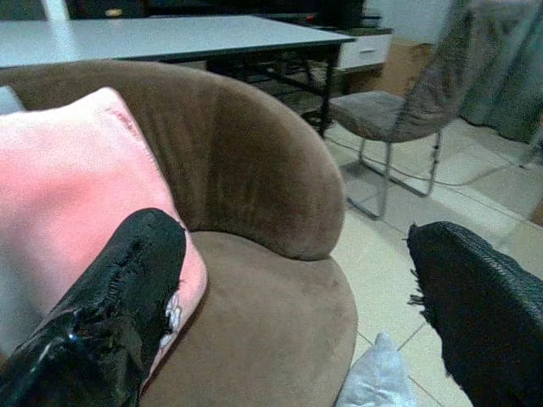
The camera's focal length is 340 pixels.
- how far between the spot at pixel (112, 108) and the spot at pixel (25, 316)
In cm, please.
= 30.9
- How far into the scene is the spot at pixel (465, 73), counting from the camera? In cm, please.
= 119.1
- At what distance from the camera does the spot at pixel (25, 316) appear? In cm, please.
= 43.7
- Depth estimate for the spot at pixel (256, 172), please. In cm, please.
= 74.9
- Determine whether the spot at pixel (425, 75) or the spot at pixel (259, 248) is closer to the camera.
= spot at pixel (259, 248)
